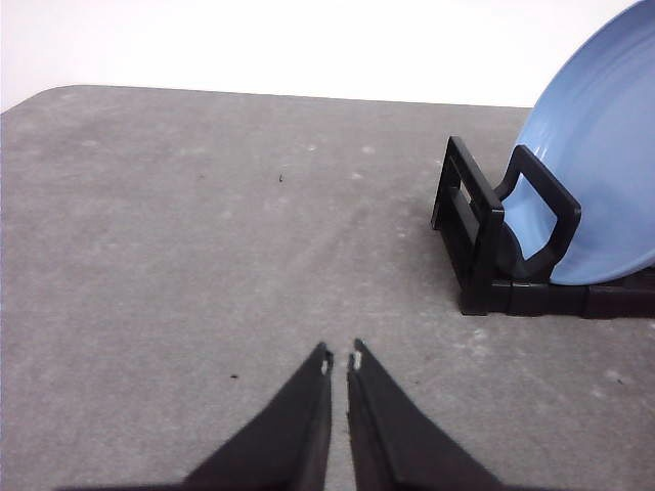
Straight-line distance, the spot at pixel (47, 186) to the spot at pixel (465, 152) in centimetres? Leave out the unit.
36.3
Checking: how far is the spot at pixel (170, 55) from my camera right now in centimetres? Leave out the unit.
67.1
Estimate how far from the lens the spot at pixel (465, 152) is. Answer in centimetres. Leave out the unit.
34.1
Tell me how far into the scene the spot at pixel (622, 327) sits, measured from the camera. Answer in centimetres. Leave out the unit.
30.8
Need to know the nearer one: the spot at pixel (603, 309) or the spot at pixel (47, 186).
spot at pixel (603, 309)
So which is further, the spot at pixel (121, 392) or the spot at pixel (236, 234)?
spot at pixel (236, 234)
